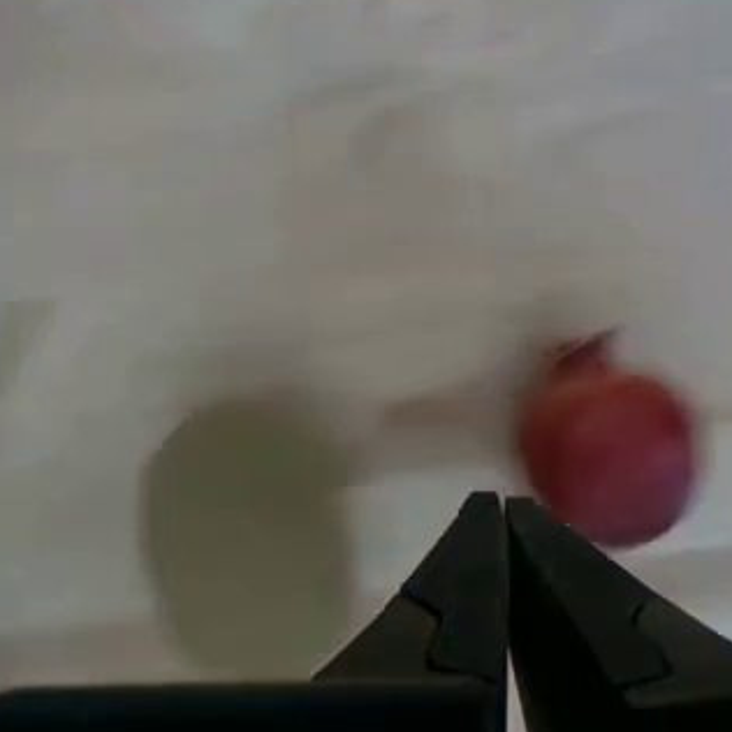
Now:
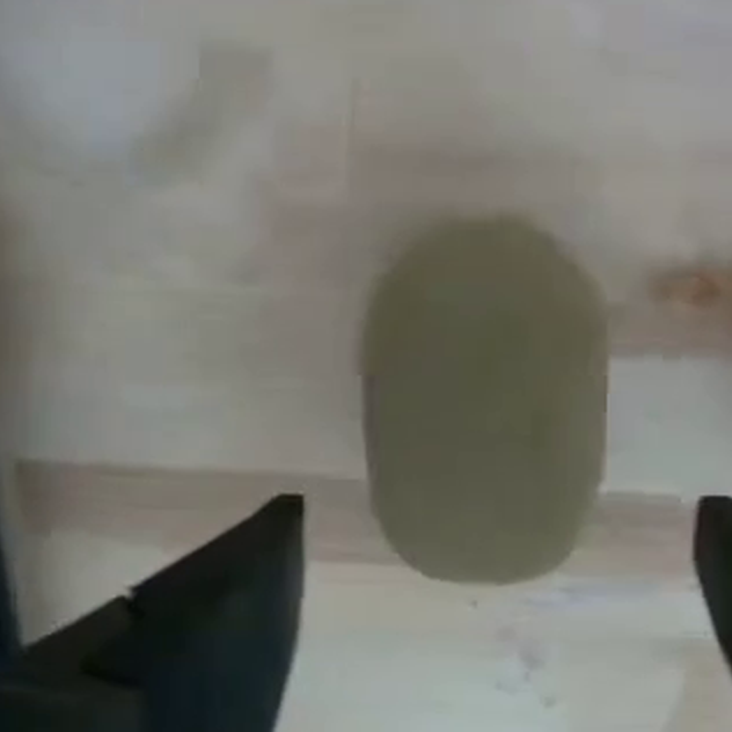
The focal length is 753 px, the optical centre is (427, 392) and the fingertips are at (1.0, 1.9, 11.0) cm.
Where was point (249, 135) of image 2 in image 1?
[47, 356]
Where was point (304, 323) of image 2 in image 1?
[108, 497]
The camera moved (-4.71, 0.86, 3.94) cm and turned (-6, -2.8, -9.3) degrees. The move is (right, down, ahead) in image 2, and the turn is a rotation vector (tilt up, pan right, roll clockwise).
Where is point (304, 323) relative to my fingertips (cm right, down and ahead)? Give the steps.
Same point in image 1: (108, 497)
Lens distortion: small
With the camera's turn undone = (108, 497) rotated by (6, 2.8, 9.3) degrees = (146, 368)
Disparity in x = 146 − 304 = -158 px
Pixels from centre = 146 − 427 = -281 px
Depth = (focal length × move right − pixels from centre × move ahead) ÷ disparity = (753 × (-4.71) − (-281) × 3.94) ÷ (-158) = (-3546.63 − (-1107.14)) ÷ (-158) = -2439.49 ÷ (-158) = 15.4 cm
Right of the camera = (x − centre x) × depth ÷ focal length = (304 − 427) × 15.4 ÷ 753 = -2.5 cm
Down from the camera = (y − centre y) × depth ÷ focal length = (323 − 392) × 15.4 ÷ 753 = -1.4 cm
Offset = (right, down, depth) − fingertips = (-2.5, -1.4, 15.4) − (1.0, 1.9, 11.0) = (-3.5, -3.3, 4.4) cm
Would the fingertips close on that exact spot? no
